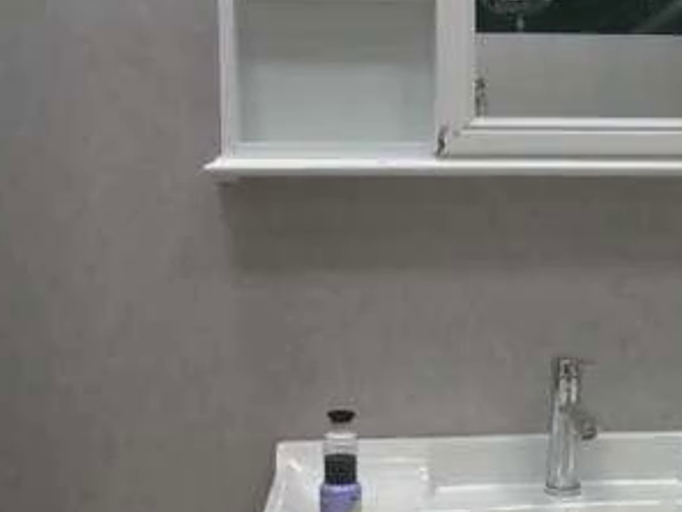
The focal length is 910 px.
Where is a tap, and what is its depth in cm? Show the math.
Position in the image: (570, 423)
Edges: (569, 495), (577, 359)
Size in the image = √((577 - 569)² + (495 - 359)²) = 136 px
Real size ≈ 19.3 cm
Distance = focal length · real size / size in the image = 910 · 19.3 / 136 = 129.1 cm
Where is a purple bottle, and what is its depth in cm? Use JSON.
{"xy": [339, 499], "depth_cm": 93.6}
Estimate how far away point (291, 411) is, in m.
1.300
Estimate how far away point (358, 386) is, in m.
1.303
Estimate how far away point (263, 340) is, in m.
1.284
